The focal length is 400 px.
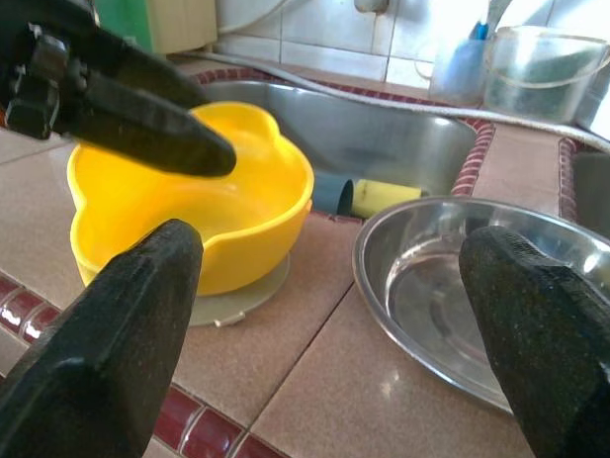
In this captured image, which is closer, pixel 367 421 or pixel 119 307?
pixel 119 307

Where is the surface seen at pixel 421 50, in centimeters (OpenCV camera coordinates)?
(16.7, -25.5, 56.5)

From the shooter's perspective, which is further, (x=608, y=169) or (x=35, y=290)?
(x=608, y=169)

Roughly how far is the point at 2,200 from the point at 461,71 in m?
0.494

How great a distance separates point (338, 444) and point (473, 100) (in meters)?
0.482

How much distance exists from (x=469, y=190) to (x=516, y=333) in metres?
0.259

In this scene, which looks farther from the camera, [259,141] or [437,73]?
[437,73]

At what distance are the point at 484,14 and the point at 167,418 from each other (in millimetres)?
506

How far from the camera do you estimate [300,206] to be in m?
0.179

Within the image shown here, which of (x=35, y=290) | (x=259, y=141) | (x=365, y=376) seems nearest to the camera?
(x=365, y=376)

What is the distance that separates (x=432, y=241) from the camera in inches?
8.95

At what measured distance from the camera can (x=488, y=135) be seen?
42.9 cm

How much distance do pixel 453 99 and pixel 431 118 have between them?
0.133 feet

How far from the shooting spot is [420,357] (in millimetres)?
141

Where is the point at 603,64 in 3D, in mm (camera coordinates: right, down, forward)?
(310, -170, 411)

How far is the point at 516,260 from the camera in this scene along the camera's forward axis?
8.0cm

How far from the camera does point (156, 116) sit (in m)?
0.149

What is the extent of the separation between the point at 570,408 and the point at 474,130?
45.3 cm

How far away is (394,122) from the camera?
534 millimetres

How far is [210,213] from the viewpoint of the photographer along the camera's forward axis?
237 mm

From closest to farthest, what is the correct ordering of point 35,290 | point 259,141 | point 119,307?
point 119,307 < point 35,290 < point 259,141

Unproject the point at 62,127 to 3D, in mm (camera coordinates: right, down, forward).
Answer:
(-84, -35, 135)

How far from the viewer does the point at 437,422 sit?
0.150 m
